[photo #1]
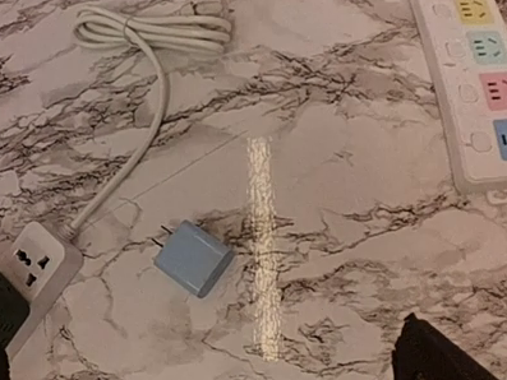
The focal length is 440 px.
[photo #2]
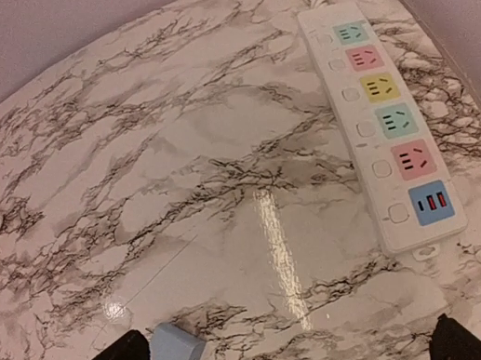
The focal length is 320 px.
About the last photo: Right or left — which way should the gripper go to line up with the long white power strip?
right
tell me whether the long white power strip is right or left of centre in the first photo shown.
right
